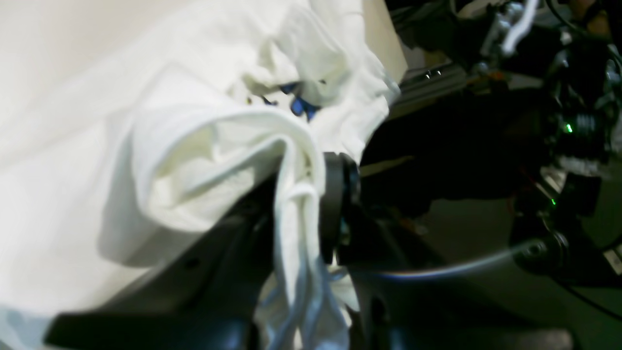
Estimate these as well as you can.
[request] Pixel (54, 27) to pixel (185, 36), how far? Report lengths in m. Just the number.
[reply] 0.074
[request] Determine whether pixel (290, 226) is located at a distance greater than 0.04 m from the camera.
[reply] Yes
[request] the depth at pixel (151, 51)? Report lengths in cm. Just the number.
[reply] 17.6
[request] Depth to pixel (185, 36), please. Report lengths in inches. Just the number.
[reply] 7.7
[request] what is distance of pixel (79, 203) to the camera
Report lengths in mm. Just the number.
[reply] 138
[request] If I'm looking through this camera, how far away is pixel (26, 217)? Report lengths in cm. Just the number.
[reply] 12.3
